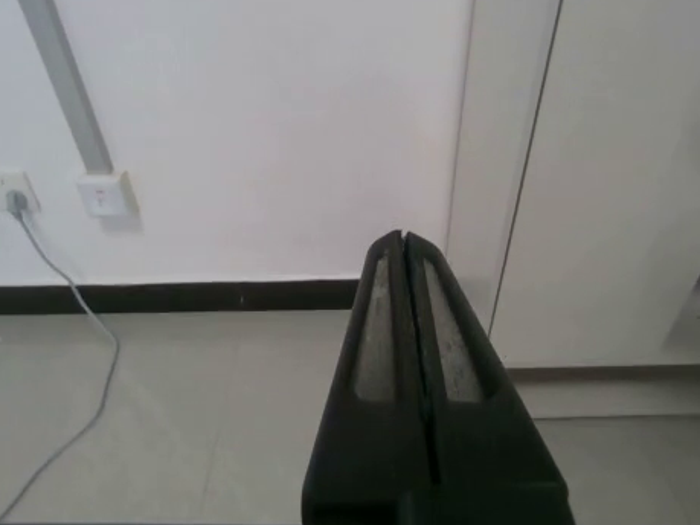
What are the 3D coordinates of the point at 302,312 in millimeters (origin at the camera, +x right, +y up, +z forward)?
(-90, -94, 939)

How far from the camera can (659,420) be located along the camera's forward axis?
30.32 inches

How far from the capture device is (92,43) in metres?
0.68

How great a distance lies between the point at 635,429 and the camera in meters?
0.76

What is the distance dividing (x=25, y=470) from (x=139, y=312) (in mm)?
307

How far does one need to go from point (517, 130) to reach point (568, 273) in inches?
7.79

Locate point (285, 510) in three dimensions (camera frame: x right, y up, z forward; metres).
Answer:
(-0.087, -0.336, 0.669)

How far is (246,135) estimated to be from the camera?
2.465 ft

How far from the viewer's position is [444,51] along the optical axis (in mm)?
685

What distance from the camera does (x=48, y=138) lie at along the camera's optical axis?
2.446ft

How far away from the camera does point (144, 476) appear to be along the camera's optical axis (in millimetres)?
708

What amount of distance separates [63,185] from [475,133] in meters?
0.63

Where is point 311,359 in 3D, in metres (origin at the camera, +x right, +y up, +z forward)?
(-0.067, -0.168, 0.860)

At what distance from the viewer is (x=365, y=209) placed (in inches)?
32.70

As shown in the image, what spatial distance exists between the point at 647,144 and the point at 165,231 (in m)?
0.70

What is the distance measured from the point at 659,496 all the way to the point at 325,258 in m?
0.62

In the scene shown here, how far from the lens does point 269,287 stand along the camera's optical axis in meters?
0.91

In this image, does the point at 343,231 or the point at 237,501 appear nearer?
the point at 237,501

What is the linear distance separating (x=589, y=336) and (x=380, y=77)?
17.93 inches
